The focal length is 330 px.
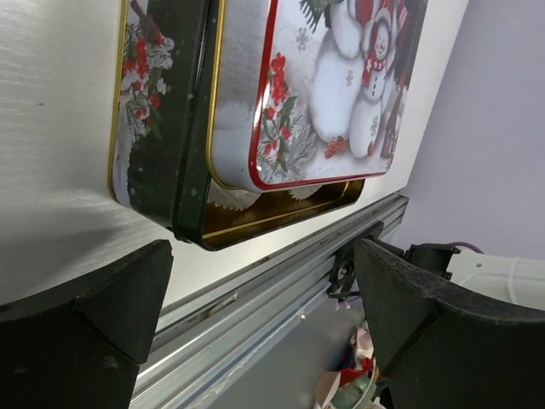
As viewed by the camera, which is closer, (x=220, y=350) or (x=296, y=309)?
(x=220, y=350)

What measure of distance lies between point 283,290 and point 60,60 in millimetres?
281

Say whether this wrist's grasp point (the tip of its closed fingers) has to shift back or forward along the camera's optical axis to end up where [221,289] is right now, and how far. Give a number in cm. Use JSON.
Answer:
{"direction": "forward", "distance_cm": 9.3}

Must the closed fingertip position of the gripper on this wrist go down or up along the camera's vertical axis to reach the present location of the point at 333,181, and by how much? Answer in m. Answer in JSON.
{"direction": "up", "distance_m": 0.030}

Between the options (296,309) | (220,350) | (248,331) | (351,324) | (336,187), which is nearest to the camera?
(336,187)

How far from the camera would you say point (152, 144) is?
12.1 cm

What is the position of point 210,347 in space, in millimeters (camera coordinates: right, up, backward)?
(-50, -106, -256)

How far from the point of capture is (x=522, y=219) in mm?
663

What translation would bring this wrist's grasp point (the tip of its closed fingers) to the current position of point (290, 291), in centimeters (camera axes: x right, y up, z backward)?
(2.3, -7.3, -20.9)

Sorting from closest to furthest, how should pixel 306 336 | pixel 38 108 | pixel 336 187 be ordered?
pixel 38 108
pixel 336 187
pixel 306 336

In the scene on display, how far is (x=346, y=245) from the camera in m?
0.475

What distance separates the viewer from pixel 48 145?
0.112 m

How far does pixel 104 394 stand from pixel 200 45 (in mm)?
105

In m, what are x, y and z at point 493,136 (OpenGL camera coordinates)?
(0.438, 0.145, -0.661)

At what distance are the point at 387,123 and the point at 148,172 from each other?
0.145 m

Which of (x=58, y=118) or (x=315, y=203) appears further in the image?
(x=315, y=203)

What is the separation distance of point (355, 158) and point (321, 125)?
46mm

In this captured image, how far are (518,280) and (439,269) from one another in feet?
0.304

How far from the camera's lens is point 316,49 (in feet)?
0.377

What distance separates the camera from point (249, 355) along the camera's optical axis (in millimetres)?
320

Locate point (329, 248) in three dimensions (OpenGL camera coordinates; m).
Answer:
(0.070, -0.050, -0.425)

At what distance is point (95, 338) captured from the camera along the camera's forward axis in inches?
3.38

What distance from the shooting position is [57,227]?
0.125 m

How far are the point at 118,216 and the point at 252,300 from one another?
0.171 meters

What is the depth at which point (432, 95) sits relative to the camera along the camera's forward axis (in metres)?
0.628

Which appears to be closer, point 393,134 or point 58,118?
point 58,118

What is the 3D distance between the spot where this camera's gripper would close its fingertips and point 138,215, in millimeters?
59
